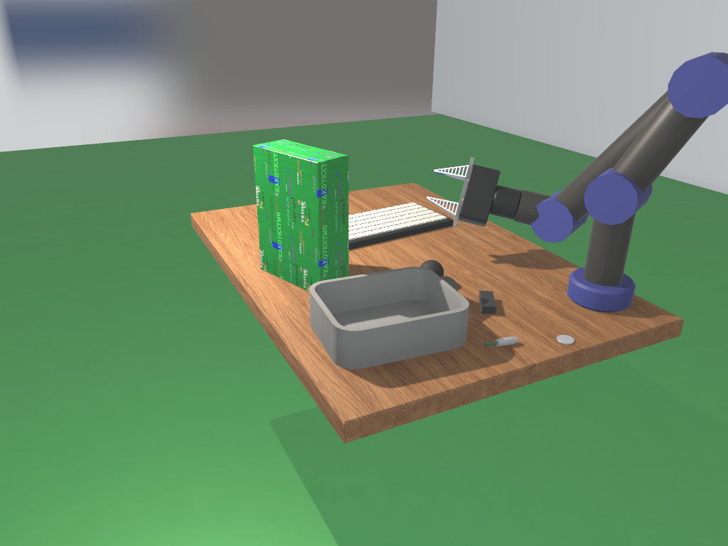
Q: The coin near <565, 339> or point <586, 471>: which one is nearer the camera?
A: Of the two, the coin near <565, 339> and point <586, 471>, the one nearest the camera is the coin near <565, 339>.
Q: Determine whether the block near <487, 302> is positioned at a distance of less than 56 centimetres from the camera. Answer yes or no.
A: no
Q: What distance separates the bin near <384, 306> from the camera?
A: The distance between the lens and the bin near <384, 306> is 91.2 centimetres.
Q: Is point <584, 101> or is the box near <302, 212> the farther one from the camera?
A: From the camera's viewpoint, the farther of point <584, 101> and the box near <302, 212> is point <584, 101>.
Q: Which one's nearer, point <609, 230> or point <468, 193>?
A: Between point <609, 230> and point <468, 193>, the one closer to the camera is point <609, 230>.
Q: Let me know whether point <625, 475> is farther from the camera than 300 centimetres. Answer yes or no.
A: no
Q: Compared with point <249, 239>, is point <333, 334> closer to the camera? Answer yes or no.
A: yes
